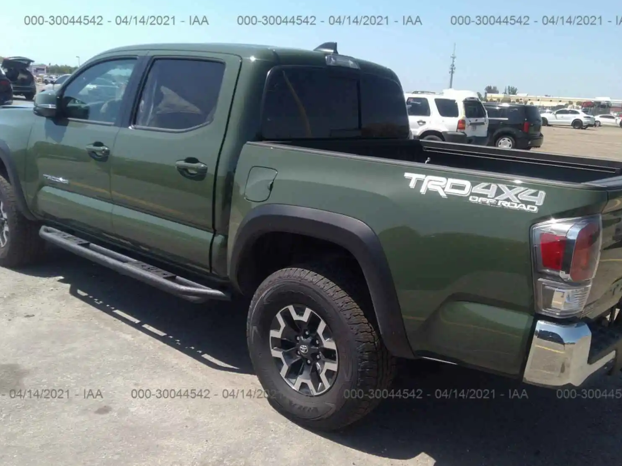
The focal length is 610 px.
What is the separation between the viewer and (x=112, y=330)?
14.9 ft

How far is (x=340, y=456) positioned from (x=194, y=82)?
2405 millimetres

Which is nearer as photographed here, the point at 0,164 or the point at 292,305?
the point at 292,305

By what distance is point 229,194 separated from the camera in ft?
11.6

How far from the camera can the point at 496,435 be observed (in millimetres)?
3367

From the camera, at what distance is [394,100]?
4.69m

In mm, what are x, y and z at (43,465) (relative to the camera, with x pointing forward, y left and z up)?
(2982, 1280, -1119)

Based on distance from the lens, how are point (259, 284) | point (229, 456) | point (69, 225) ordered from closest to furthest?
1. point (229, 456)
2. point (259, 284)
3. point (69, 225)

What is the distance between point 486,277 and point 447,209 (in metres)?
0.34

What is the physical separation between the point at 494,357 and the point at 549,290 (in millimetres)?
399

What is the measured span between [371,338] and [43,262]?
413 cm

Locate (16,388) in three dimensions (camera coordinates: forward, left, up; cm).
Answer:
(369, 174, -92)

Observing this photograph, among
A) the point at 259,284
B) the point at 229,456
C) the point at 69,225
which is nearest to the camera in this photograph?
the point at 229,456

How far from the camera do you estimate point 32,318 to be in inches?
185

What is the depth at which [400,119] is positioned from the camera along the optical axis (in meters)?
4.77

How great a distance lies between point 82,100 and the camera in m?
4.82

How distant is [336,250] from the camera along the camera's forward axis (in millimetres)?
3307

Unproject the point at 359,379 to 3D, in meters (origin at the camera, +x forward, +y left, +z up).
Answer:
(3.03, -0.24, -0.73)

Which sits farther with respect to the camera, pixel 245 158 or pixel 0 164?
pixel 0 164

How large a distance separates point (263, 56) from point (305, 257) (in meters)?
1.23

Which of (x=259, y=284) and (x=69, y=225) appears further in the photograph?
(x=69, y=225)

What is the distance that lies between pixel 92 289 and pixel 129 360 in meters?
1.52

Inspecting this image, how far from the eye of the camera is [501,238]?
2.52 meters
